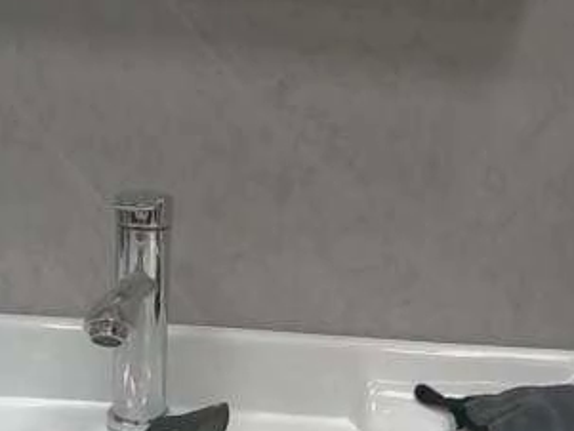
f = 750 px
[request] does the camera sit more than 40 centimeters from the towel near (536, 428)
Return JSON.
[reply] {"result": true}
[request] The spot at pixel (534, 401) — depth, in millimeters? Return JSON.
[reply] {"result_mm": 539}
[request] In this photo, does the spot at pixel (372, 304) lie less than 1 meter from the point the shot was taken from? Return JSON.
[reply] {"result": true}
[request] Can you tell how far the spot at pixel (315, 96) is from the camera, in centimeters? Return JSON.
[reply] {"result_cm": 61.9}
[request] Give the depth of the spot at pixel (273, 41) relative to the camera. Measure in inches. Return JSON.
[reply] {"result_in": 24.3}
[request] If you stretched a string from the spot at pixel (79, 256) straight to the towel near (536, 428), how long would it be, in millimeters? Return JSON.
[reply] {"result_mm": 408}
